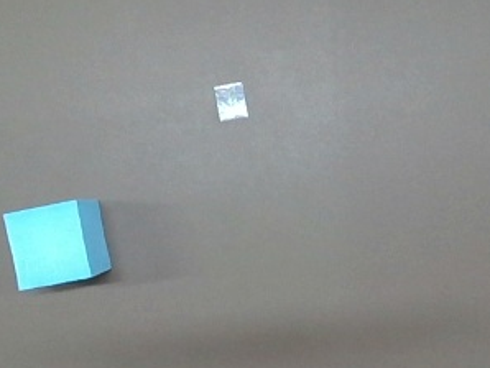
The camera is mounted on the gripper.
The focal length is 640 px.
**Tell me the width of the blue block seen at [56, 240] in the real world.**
roughly 7 cm

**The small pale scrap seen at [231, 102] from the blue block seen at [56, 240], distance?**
Roughly 18 cm in a straight line.

